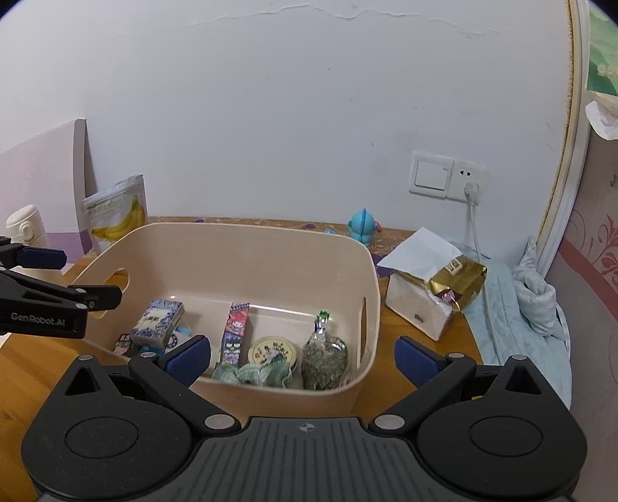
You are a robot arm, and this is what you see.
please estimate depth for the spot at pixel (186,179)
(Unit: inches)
Roughly 23.1 inches.
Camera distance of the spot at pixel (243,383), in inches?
Roughly 9.9 inches.
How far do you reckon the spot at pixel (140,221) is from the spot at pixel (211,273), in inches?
Roughly 8.9 inches.
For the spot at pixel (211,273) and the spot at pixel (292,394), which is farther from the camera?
The spot at pixel (211,273).
